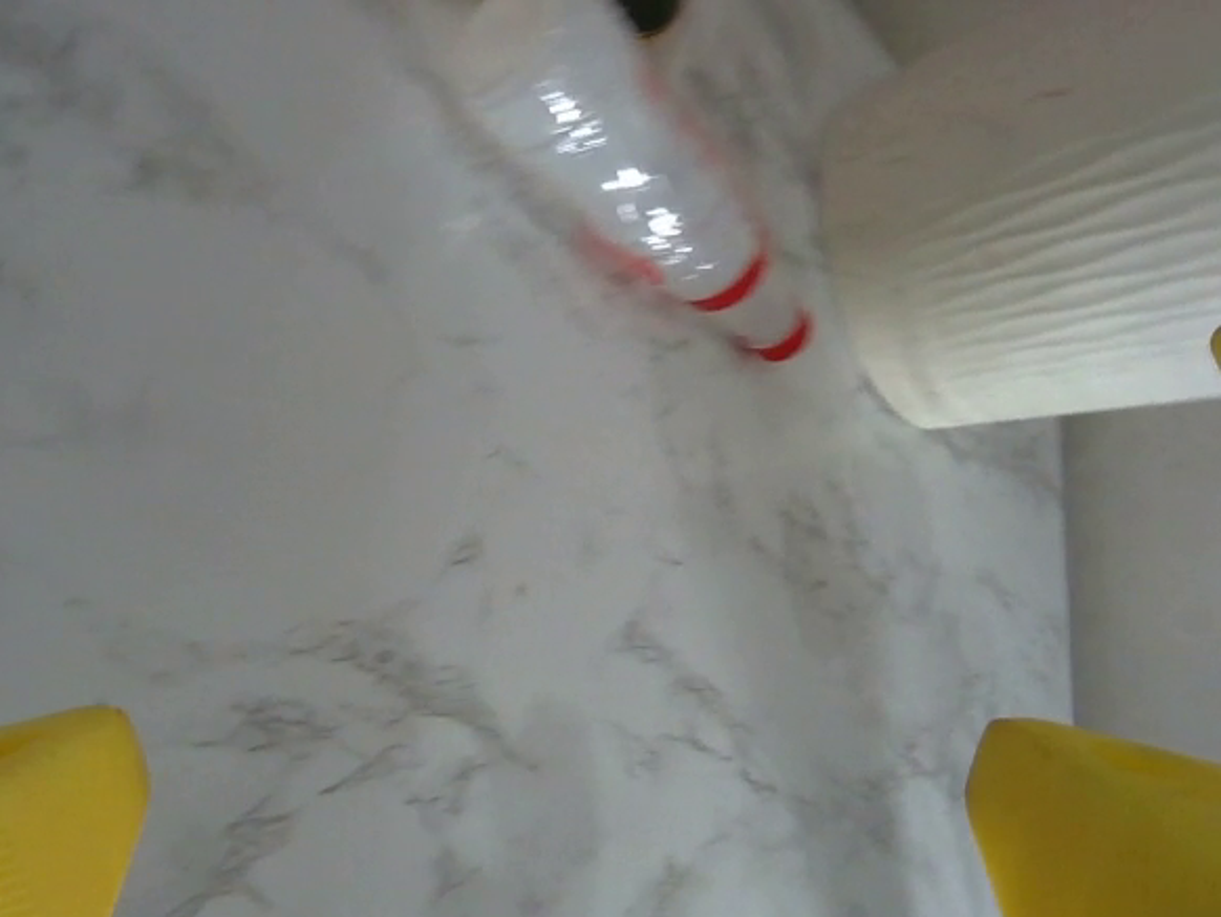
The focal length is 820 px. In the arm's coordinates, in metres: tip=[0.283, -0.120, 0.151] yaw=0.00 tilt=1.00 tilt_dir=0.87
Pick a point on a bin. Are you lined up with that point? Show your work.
Bin: at (1033, 231)
Going straight down, the gripper lands at: (138, 697)
Offset right in the picture ≈ 0.342 m
Offset up in the picture ≈ 0.208 m
Picture right, in the arm's axes = (cos(yaw), sin(yaw)) = (cos(0.00), sin(0.00)) = (1.000, 0.000)
Picture up, in the arm's axes = (-sin(yaw), cos(yaw)) = (0.000, 1.000)
Move = offset right × picture right + offset up × picture up = 0.342 × (1.000, 0.000) + 0.208 × (0.000, 1.000) = (0.342, 0.208) m
New position = tip + move = (0.283, -0.120) + (0.342, 0.208) = (0.625, 0.088) m
Distance to move = √(0.342² + 0.208²) = 0.400 m
Lined up (within 0.02 m)? 0.400 ≥ 0.02, so no
